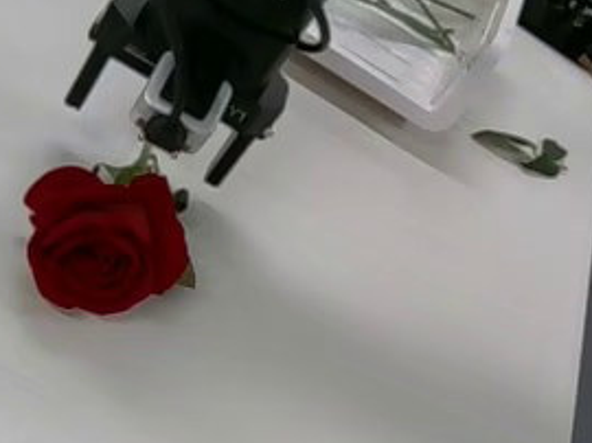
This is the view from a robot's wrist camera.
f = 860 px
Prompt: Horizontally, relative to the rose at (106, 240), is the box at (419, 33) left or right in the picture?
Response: Right

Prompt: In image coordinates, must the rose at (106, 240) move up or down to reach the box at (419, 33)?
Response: Up

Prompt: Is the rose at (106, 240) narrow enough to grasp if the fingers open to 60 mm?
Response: No

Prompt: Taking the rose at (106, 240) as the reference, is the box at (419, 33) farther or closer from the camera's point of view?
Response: Farther

